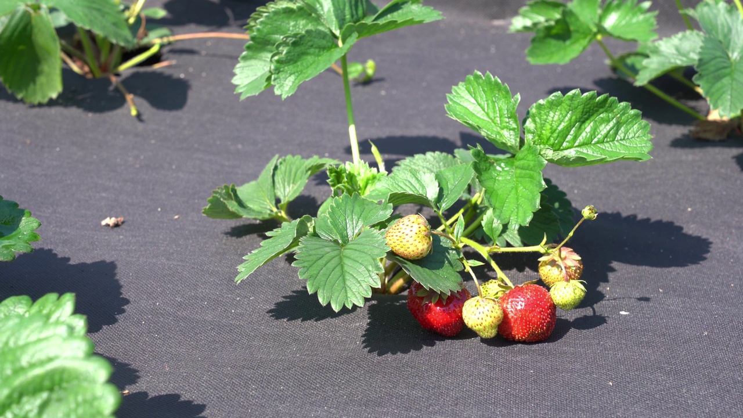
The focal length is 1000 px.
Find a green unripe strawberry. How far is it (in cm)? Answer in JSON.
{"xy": [410, 237], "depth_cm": 57.7}
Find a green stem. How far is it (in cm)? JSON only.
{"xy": [350, 111], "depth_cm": 69.7}
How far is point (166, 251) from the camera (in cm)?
69.2
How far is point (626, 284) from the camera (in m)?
0.66
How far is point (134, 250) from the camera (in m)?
0.69
